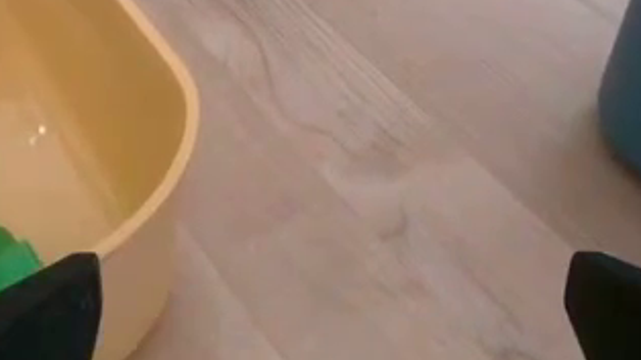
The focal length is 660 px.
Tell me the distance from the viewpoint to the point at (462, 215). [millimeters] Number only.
206
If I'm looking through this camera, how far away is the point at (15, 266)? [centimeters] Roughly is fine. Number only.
15
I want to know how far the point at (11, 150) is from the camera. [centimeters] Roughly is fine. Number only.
20
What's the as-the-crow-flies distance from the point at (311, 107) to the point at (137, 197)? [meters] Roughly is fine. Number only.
0.07
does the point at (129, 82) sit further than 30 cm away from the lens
No.
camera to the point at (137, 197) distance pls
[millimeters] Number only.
185
